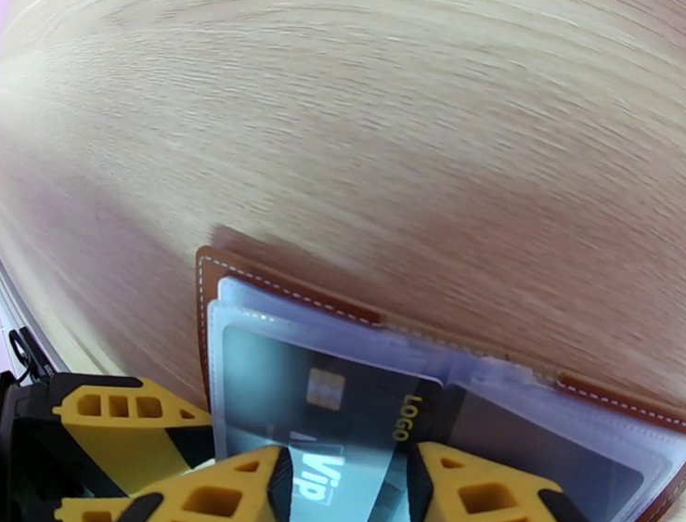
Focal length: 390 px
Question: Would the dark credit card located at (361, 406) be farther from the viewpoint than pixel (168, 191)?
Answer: No.

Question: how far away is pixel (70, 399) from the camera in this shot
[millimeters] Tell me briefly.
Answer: Depth: 106 mm.

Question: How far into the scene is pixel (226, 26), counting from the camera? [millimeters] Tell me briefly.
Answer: It's about 92 mm away.

